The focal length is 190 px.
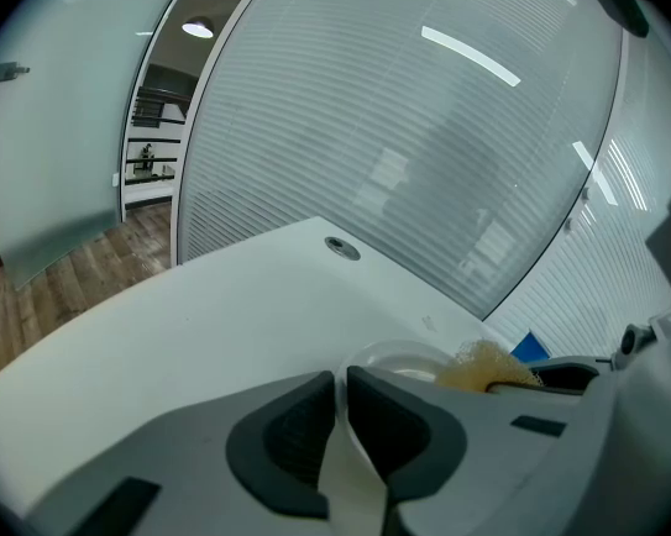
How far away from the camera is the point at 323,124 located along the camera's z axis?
0.369 meters

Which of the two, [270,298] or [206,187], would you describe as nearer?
[270,298]

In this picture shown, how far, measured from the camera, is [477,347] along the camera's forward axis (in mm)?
127

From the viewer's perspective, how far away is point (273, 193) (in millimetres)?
467

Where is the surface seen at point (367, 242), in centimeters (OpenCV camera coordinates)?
(7.7, -6.1, 44.1)

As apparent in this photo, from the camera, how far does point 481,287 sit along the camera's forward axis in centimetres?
38.8

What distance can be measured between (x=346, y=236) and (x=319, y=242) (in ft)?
0.291

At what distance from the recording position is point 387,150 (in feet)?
1.158

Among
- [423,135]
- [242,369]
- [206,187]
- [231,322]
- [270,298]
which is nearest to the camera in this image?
[242,369]

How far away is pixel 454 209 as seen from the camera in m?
0.354

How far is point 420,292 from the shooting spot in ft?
1.028

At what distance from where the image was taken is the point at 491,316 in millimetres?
394

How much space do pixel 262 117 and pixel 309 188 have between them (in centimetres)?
23.9

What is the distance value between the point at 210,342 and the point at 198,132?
2.377 ft

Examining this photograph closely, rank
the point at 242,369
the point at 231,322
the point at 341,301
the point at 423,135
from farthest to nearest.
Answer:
the point at 423,135, the point at 341,301, the point at 231,322, the point at 242,369

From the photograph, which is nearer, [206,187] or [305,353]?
[305,353]

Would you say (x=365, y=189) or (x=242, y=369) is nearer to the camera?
(x=242, y=369)

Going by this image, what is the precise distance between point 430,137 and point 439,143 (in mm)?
22

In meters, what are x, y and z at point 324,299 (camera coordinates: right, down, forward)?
(-0.011, 0.032, 0.186)

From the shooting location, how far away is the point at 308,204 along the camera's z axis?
1.479 ft

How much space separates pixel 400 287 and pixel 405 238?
6.39 inches

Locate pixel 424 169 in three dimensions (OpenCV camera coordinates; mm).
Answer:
(185, -208, 345)

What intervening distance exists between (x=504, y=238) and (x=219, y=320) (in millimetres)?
524
